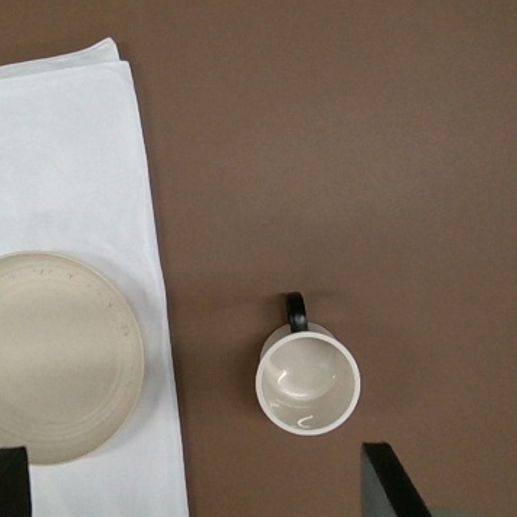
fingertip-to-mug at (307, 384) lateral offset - Right: 9.3cm.
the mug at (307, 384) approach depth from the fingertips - 41.6cm.
